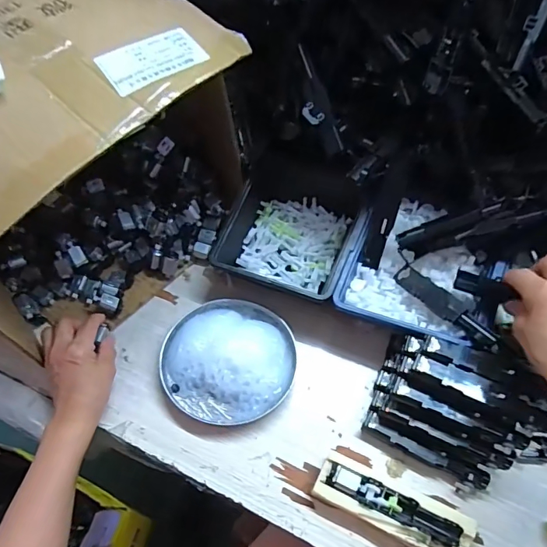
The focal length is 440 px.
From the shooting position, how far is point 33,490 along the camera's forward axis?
0.360m

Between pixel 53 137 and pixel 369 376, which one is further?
pixel 369 376

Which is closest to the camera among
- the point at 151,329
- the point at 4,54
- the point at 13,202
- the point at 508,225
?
the point at 13,202

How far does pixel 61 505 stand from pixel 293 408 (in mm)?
243

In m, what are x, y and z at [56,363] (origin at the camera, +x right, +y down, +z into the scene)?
(-0.213, 0.089, 0.409)

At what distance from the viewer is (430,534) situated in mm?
366

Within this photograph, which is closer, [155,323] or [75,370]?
[75,370]

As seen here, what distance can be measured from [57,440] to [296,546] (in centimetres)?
32.0

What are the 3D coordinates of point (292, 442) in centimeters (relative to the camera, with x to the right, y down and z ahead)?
(1.9, 17.3, 43.1)

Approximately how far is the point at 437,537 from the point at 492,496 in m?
0.077

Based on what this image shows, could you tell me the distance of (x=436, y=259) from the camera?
1.634 ft

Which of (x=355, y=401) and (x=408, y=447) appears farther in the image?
(x=355, y=401)

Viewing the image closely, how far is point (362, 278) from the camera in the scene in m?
0.500

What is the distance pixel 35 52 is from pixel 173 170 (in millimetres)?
208

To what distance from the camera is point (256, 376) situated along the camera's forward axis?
454 millimetres

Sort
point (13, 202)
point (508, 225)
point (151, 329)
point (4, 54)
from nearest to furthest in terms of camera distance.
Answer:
point (13, 202) → point (4, 54) → point (508, 225) → point (151, 329)

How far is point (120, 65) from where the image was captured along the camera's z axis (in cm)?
40.7

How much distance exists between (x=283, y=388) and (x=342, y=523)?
5.49 inches

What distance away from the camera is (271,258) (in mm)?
554

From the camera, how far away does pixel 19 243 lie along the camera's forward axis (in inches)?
20.14

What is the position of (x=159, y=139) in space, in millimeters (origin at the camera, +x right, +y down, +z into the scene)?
(-141, -160, 562)

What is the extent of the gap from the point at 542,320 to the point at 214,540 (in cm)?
78.5

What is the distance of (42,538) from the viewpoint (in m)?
0.343
